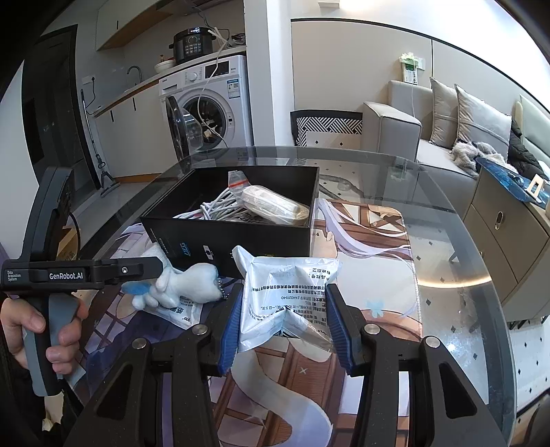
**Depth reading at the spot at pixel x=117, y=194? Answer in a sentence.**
The z-distance from the camera to the spot at pixel x=117, y=194 is 1.53 m.

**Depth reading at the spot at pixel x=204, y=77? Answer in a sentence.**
The z-distance from the camera to the spot at pixel x=204, y=77 is 0.85 m.

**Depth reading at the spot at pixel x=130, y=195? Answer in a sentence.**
The z-distance from the camera to the spot at pixel x=130, y=195 is 1.47 m.

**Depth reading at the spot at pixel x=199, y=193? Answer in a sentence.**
The z-distance from the camera to the spot at pixel x=199, y=193 is 0.28 m.

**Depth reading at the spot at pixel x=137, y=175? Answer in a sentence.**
The z-distance from the camera to the spot at pixel x=137, y=175 is 1.60 m.

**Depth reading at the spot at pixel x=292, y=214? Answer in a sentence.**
The z-distance from the camera to the spot at pixel x=292, y=214 is 0.20 m.

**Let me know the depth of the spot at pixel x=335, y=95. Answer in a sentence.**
The camera is separated from the spot at pixel x=335, y=95 by 1.25 m.

